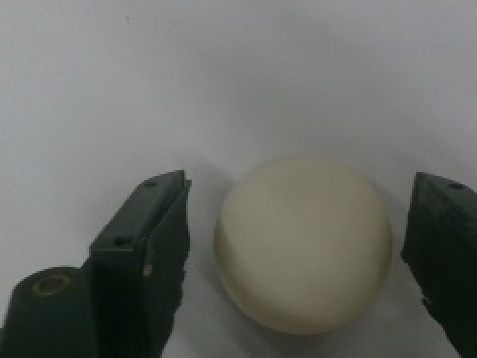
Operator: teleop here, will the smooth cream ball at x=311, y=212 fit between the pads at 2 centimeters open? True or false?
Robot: false
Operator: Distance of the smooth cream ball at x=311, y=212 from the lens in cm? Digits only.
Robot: 9.2
